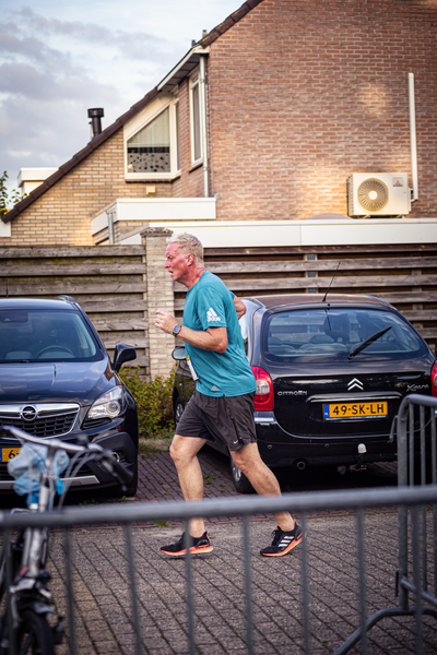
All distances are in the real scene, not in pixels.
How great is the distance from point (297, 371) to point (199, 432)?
1.39 metres

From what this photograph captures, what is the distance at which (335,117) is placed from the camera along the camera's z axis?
15.7 meters

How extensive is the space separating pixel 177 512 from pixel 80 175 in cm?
1920

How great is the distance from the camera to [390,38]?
1597 cm

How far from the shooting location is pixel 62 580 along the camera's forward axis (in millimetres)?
4645

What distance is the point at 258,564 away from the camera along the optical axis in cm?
485

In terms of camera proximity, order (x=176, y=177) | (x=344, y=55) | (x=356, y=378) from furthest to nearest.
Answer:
(x=176, y=177)
(x=344, y=55)
(x=356, y=378)

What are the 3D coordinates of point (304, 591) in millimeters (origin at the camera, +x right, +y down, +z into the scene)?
(267, 822, 2334)

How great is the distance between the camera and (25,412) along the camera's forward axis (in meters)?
5.91

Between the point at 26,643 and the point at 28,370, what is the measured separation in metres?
3.99

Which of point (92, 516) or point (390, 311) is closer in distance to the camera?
point (92, 516)

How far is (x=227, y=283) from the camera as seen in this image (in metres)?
10.7

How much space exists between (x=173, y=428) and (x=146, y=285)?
203 centimetres

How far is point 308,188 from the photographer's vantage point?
15.6 metres

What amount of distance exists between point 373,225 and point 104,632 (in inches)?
347

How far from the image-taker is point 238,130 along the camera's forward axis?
50.0 ft

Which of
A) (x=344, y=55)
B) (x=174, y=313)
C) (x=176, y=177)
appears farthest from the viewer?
(x=176, y=177)

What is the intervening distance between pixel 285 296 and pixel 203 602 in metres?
3.60

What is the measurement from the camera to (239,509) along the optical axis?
82.2 inches

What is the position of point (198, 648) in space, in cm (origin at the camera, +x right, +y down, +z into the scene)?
(-10, 155, 361)

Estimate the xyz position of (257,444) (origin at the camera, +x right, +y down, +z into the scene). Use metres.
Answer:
(0.29, 0.87, 5.55)

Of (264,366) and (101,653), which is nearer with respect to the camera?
(101,653)
